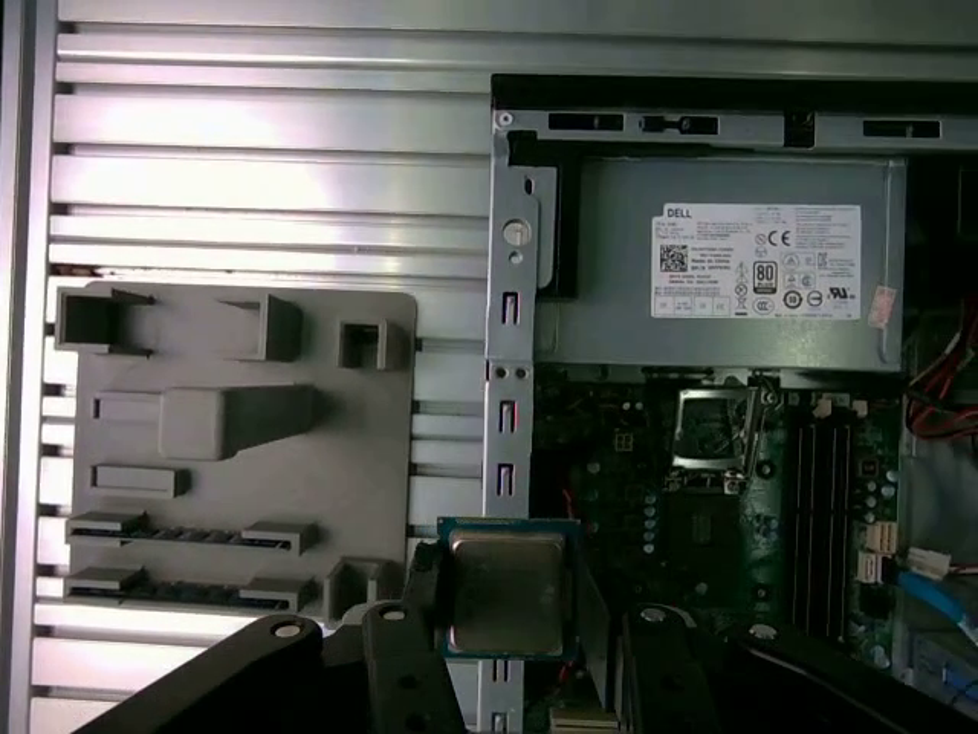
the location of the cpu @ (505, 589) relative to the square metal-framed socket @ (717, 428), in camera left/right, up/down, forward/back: 13.4 cm left, 2.5 cm down and 20.6 cm back
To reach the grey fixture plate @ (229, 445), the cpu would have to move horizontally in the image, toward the left.
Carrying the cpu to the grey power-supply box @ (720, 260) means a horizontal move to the right in the frame.
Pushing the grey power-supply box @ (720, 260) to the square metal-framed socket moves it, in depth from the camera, farther
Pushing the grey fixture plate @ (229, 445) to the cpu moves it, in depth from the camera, closer
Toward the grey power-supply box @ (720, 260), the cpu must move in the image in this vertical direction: up.
